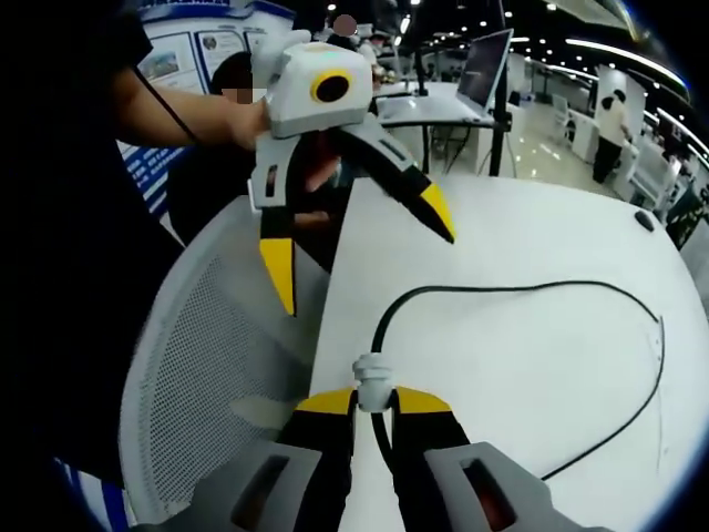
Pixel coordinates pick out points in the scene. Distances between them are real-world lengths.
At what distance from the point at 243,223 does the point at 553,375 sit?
43.8 centimetres

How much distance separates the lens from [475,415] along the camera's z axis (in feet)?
0.658

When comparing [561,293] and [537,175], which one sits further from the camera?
[537,175]

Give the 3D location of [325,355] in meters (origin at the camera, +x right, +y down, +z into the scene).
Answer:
(-0.049, 0.097, 0.273)

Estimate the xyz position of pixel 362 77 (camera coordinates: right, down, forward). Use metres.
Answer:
(-0.001, -0.126, 0.109)

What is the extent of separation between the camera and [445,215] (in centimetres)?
17.6

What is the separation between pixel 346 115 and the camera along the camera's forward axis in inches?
5.57

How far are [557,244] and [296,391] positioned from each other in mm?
504

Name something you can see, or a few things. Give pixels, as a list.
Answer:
- posters (183, 55)

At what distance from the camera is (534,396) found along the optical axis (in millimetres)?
195

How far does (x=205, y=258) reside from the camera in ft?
0.735

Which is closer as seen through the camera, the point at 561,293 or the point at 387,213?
the point at 561,293

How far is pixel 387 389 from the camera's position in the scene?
0.112 meters

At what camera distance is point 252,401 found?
0.229 m

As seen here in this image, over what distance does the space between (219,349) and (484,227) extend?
44.4 centimetres

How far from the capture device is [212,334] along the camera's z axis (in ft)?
0.716

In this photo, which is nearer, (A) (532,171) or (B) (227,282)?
(B) (227,282)

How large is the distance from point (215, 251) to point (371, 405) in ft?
0.785
